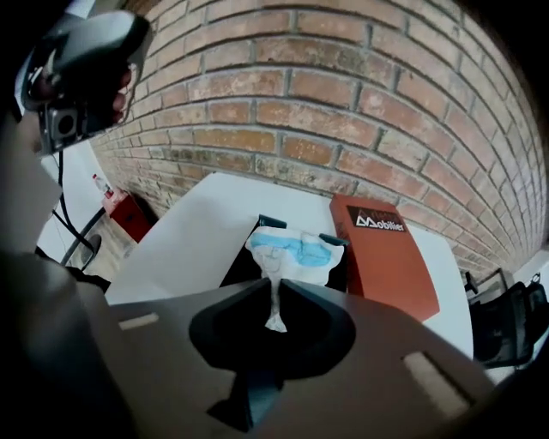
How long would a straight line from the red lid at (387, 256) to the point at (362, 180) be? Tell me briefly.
Estimated: 16.9 centimeters.

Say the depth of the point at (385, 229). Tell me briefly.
Close to 20.0 centimeters.

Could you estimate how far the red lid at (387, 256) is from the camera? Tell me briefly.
About 16.2 centimeters from the camera.

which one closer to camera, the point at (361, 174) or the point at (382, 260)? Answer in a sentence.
That would be the point at (382, 260).

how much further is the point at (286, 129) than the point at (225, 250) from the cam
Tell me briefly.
Approximately 3.2 centimeters.

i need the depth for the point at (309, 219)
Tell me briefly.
Roughly 25.5 centimeters.

